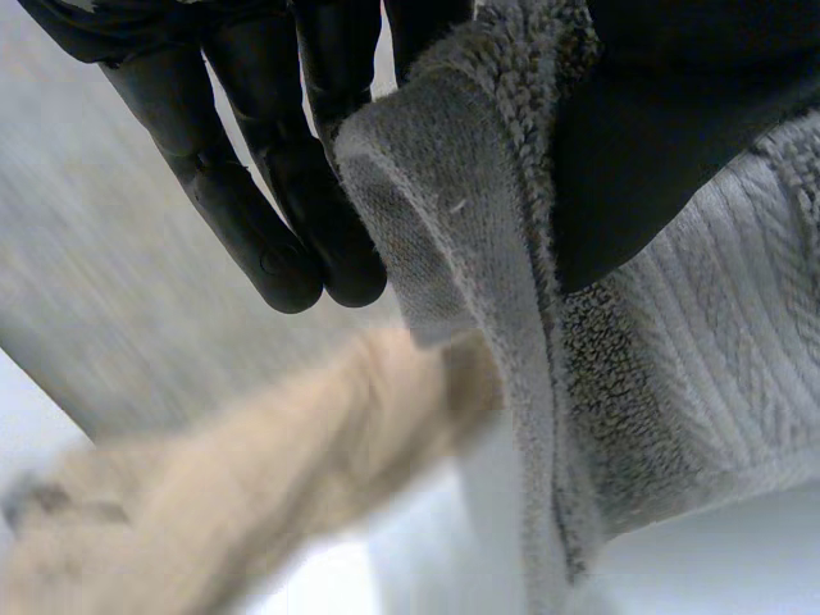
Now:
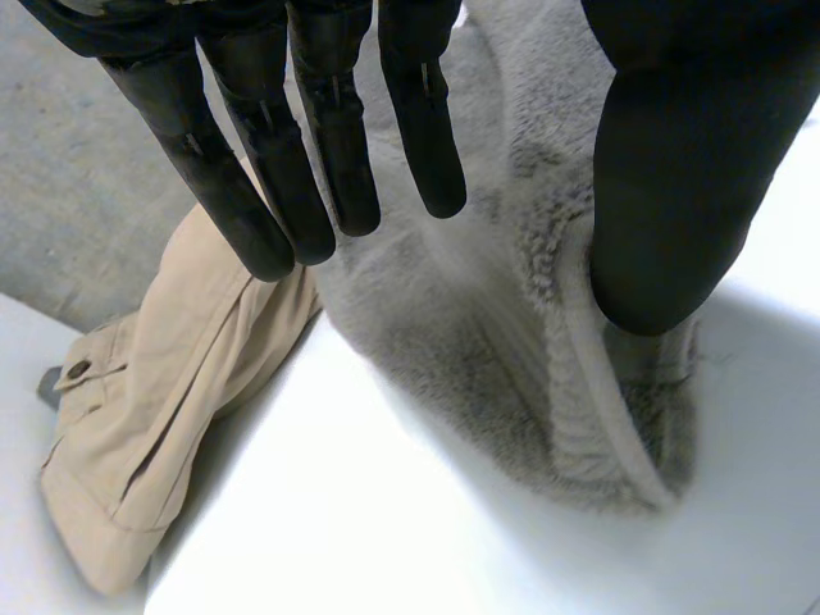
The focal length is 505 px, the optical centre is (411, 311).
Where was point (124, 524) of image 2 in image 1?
out of view
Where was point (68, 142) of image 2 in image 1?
[142, 254]
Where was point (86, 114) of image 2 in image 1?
[169, 236]
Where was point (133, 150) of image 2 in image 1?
[196, 276]
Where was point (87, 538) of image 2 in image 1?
out of view
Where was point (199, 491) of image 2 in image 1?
out of view
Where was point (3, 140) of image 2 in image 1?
[87, 237]
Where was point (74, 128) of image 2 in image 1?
[153, 244]
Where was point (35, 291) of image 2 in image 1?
[50, 370]
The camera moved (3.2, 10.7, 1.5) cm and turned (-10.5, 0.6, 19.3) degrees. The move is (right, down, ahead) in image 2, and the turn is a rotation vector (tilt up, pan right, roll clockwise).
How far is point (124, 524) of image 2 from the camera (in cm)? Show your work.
Same point in image 1: out of view, so can't triangulate
Estimated depth ~ 26.6 cm
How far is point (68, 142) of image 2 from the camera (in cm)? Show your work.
Same point in image 1: (142, 254)
Lens distortion: small
With the camera's turn undone = (142, 254) rotated by (10.5, -0.6, -19.3) degrees = (110, 256)
Shift in y = 256 - 142 = 114 px
Pixels from centre = 256 - 311 = -55 px
Depth = (focal length * move down - pixels from centre * move ahead) / shift = (505 * 10.7 - (-55) * 1.5) / 114 = (5403.5 - (-82.5)) / 114 = 5486 / 114 = 48.1 cm
